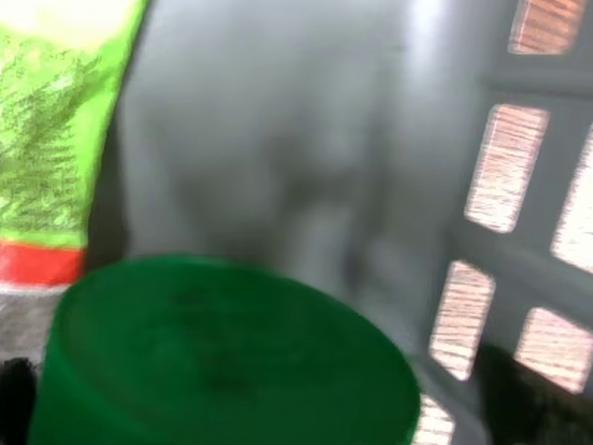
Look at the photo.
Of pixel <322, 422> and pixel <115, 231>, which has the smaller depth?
pixel <322, 422>

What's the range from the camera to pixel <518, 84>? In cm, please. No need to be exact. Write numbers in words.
ten centimetres

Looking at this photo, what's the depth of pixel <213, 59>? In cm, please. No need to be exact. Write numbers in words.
ten centimetres

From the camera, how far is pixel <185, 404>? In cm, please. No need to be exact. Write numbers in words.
seven centimetres

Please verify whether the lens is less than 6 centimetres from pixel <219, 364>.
nope

